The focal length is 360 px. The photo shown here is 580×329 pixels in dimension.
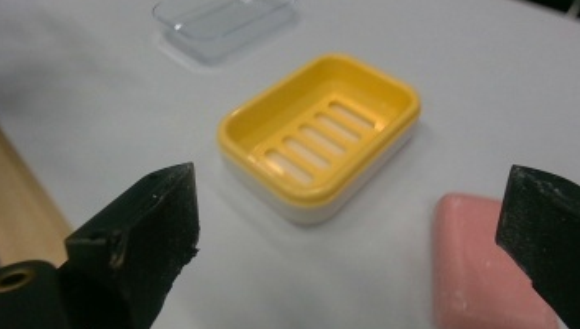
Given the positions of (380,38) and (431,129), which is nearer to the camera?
(431,129)

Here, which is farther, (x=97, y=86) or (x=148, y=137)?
(x=97, y=86)

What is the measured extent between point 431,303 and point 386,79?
15.6 cm

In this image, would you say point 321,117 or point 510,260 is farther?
point 321,117

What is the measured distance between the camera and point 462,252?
18.0 centimetres

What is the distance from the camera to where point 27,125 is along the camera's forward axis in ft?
0.972

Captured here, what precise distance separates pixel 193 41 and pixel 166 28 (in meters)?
0.043

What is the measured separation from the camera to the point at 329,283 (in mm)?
203

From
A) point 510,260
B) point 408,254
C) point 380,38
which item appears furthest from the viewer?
point 380,38

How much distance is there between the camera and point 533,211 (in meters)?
0.076

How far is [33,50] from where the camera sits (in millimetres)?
365

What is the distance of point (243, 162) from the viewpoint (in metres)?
0.220

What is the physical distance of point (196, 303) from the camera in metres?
0.200

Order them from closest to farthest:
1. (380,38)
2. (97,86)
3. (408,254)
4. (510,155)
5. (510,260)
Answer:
(510,260) < (408,254) < (510,155) < (97,86) < (380,38)

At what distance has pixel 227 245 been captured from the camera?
0.221m

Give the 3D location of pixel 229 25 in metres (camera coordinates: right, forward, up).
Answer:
(-0.064, 0.388, 0.149)

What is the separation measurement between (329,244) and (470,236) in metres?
0.080

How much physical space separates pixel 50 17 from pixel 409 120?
0.404 meters

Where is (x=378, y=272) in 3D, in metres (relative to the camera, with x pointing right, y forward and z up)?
(0.052, 0.205, -0.063)

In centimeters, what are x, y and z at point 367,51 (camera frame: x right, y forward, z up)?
(7.7, 35.0, 11.2)

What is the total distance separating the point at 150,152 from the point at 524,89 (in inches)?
12.66

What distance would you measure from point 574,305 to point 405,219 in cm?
16.2

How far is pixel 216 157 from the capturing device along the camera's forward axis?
0.877 feet
